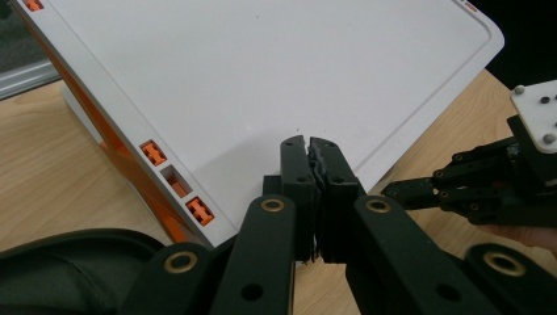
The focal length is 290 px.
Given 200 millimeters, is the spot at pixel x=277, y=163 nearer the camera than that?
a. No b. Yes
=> b
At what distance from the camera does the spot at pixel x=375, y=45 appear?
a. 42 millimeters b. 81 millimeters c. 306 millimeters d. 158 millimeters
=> d
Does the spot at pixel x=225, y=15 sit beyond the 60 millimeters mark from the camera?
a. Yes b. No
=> a
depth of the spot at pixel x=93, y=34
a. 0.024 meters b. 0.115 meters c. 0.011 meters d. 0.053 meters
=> b
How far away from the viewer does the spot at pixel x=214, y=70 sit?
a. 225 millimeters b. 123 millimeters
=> b
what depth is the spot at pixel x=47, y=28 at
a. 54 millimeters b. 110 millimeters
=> b
